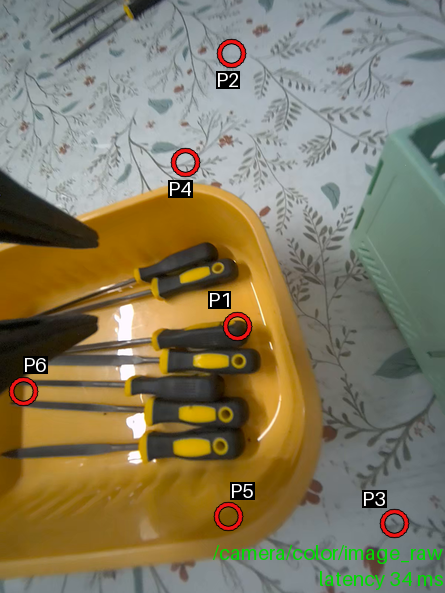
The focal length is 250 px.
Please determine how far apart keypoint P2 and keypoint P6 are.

0.375 meters

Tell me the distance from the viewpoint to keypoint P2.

0.253 meters

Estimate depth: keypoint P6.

0.206 meters

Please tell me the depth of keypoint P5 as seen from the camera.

0.104 meters

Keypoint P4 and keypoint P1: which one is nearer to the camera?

Keypoint P1

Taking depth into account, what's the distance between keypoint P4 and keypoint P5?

0.251 meters

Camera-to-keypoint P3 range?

0.134 meters

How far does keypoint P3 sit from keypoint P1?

0.125 meters

